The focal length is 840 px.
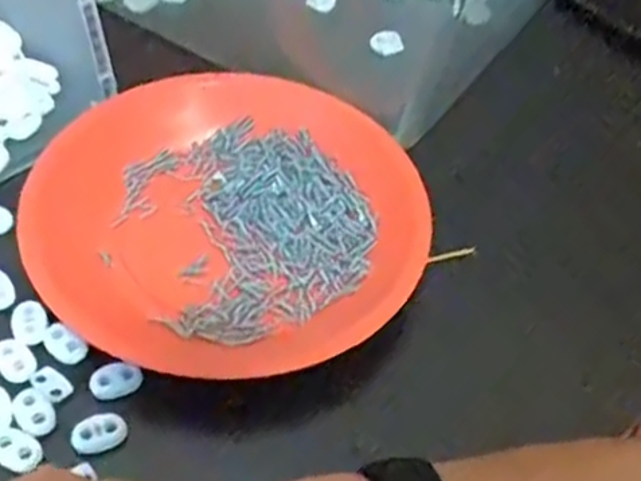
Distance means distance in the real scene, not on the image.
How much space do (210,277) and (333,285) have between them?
60 mm

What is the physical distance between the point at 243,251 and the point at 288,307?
3.9 centimetres

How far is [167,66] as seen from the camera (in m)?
0.526

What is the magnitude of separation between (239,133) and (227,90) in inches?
0.97

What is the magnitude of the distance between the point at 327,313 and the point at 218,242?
2.73 inches

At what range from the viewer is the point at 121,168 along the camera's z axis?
0.447 m

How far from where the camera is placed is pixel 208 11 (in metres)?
0.549

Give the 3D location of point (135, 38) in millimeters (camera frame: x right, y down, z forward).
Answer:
(-118, -129, 536)

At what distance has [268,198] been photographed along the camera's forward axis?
0.439 m

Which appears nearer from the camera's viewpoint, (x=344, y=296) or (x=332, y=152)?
(x=344, y=296)

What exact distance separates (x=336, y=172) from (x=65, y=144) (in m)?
0.141

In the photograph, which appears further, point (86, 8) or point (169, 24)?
point (169, 24)

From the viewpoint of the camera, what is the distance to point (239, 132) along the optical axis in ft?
1.523

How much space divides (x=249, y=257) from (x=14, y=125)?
0.153 meters

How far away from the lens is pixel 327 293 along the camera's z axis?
0.408 meters

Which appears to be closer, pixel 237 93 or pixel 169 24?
pixel 237 93

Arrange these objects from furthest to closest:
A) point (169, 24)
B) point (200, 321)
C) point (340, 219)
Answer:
point (169, 24) > point (340, 219) > point (200, 321)

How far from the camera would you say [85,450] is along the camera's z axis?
0.349 meters

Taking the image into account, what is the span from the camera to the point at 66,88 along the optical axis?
18.83 inches

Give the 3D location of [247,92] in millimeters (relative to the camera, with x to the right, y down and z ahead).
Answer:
(-40, -83, 468)

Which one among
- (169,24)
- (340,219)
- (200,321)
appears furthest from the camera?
(169,24)

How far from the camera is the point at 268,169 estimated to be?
45.0cm

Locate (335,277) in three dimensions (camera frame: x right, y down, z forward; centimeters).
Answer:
(0.7, 1.8, 41.4)
